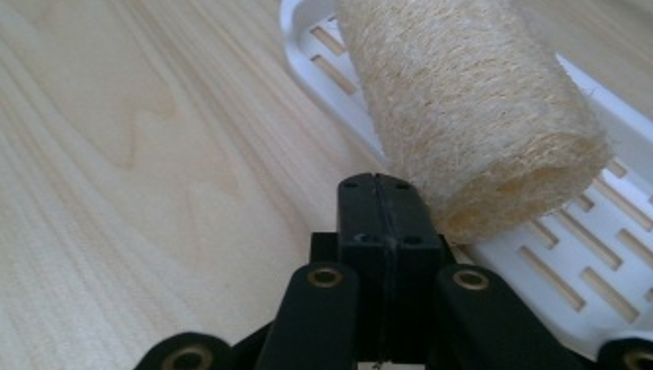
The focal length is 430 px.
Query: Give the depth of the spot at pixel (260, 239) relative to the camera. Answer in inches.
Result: Roughly 5.1in
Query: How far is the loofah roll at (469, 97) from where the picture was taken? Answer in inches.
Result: Roughly 3.9in
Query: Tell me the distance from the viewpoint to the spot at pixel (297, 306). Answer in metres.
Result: Roughly 0.063m
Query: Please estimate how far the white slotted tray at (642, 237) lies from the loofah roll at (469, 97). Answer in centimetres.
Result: Roughly 7.6cm
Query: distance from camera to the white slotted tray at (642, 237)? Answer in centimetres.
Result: Roughly 12.6cm
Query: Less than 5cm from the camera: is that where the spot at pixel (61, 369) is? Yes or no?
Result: No
